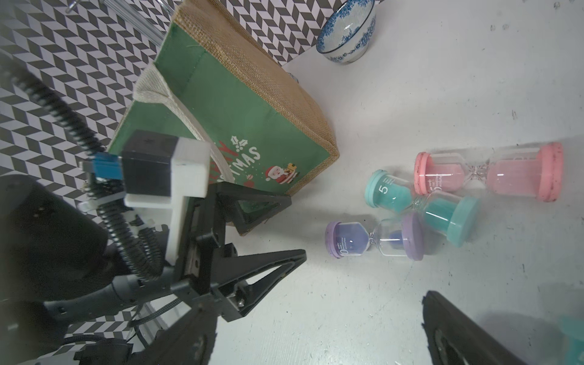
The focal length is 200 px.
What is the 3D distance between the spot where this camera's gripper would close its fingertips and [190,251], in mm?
117

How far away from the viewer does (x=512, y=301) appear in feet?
0.524

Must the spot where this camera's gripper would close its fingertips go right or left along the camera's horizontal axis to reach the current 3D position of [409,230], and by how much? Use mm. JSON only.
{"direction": "right", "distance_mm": 97}

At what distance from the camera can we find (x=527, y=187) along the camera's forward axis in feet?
0.551

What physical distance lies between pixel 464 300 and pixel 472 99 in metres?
0.208

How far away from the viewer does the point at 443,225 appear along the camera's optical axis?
7.29 inches

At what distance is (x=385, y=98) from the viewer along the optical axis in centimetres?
31.9

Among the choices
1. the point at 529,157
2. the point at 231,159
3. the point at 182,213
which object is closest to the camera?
the point at 182,213

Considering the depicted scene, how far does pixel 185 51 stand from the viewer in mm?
190

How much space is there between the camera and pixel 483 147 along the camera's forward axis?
0.213m

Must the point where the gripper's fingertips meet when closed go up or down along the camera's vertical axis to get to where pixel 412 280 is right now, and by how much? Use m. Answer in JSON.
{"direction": "down", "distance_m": 0.034}

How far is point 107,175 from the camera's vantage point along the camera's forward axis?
0.420ft

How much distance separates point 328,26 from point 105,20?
63.2 cm

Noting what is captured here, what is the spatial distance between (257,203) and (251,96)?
0.118 metres

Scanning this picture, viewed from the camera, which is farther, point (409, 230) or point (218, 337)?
point (218, 337)

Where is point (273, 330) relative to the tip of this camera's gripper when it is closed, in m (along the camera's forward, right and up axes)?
(0.186, -0.047, -0.130)

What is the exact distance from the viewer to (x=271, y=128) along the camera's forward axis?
0.272 metres

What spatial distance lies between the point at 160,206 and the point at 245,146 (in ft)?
0.510

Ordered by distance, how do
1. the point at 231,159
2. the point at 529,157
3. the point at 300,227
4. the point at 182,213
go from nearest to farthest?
the point at 182,213
the point at 529,157
the point at 231,159
the point at 300,227

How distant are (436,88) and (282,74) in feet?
0.696

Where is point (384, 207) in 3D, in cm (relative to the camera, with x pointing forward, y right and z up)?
(22.9, 8.8, -1.8)

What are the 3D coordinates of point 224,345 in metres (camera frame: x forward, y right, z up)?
(0.327, -0.135, -0.233)

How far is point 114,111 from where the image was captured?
0.582 metres

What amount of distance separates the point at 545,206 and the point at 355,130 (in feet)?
0.742

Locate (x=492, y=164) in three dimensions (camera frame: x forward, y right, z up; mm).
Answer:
(201, 183, 25)

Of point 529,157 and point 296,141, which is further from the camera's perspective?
point 296,141

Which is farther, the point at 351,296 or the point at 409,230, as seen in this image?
the point at 351,296
